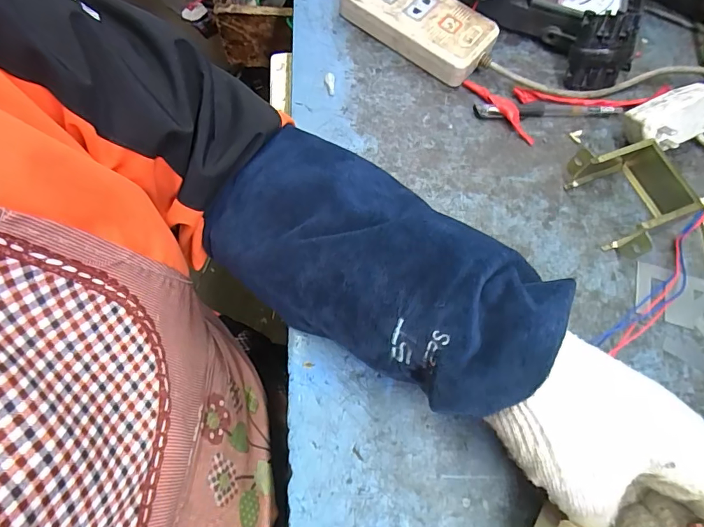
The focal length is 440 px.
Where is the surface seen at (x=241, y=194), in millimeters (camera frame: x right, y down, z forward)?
(-70, -45, 276)

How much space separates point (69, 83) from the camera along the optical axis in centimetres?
19.3

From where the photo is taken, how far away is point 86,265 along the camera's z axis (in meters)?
0.191

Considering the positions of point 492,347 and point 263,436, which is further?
point 263,436

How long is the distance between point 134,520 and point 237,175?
183mm

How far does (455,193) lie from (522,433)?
0.686 feet

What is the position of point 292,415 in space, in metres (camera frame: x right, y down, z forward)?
(-0.040, 0.102, 0.312)

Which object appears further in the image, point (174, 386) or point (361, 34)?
point (361, 34)

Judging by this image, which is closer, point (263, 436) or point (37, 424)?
point (37, 424)

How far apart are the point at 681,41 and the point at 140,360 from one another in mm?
569

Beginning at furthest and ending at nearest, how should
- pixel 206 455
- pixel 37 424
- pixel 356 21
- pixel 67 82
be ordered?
pixel 356 21, pixel 206 455, pixel 67 82, pixel 37 424

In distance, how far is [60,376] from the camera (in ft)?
0.574

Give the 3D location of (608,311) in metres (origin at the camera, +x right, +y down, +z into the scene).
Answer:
(0.200, 0.036, 0.344)

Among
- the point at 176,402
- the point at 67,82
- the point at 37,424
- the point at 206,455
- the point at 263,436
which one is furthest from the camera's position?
the point at 263,436

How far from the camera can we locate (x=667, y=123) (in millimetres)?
352

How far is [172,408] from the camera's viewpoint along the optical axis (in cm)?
22.2

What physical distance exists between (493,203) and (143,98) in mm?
275

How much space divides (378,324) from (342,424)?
0.106m

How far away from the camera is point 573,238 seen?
36.2 cm

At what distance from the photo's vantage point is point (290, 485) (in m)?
0.298

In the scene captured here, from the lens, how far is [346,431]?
12.20 inches

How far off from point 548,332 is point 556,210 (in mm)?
191

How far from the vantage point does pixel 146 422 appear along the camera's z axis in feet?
0.676
